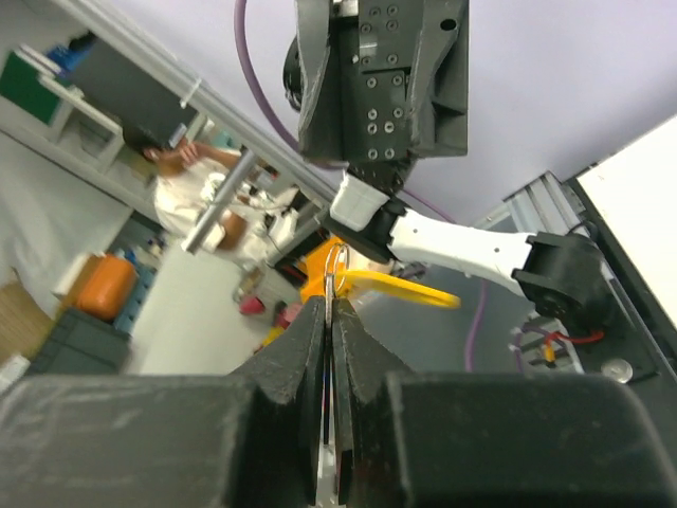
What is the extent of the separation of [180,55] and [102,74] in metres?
0.221

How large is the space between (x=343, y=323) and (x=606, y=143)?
2.512ft

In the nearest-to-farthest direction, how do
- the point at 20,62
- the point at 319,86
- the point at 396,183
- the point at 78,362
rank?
the point at 319,86, the point at 396,183, the point at 78,362, the point at 20,62

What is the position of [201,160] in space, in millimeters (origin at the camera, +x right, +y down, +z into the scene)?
(-534, -365, 1646)

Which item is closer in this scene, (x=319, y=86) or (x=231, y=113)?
(x=319, y=86)

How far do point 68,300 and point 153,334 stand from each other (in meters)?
0.463

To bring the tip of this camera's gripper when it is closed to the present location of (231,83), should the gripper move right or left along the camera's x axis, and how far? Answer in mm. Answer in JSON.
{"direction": "left", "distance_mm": 157}

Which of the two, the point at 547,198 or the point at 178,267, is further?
the point at 178,267

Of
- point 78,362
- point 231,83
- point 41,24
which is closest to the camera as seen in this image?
point 231,83

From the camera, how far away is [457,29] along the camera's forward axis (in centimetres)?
20.7

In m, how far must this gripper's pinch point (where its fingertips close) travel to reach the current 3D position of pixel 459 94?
0.147

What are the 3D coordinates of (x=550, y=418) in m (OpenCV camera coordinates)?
(0.016, 0.013, 0.031)

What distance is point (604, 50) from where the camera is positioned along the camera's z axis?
1.953 ft

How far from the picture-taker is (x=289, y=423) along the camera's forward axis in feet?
0.155

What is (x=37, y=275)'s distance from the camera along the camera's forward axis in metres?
2.317

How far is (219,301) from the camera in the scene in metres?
2.770

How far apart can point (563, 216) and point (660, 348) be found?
0.833 ft

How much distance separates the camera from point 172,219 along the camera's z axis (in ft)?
5.193

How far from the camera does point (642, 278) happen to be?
51.6 centimetres

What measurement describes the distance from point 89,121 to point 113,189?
460 millimetres

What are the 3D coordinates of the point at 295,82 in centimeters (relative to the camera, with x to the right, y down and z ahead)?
(-3.2, -13.5, 32.9)

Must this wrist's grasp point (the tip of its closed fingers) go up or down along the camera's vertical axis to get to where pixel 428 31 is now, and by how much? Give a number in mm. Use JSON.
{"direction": "up", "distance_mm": 128}

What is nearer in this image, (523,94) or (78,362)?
(523,94)

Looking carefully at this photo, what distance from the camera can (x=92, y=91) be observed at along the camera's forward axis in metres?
0.722

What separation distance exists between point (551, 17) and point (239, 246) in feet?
4.340

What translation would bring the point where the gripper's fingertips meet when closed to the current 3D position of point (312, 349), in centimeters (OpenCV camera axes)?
(-0.2, 0.3, -5.4)

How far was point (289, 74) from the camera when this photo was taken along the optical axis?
1.093 feet
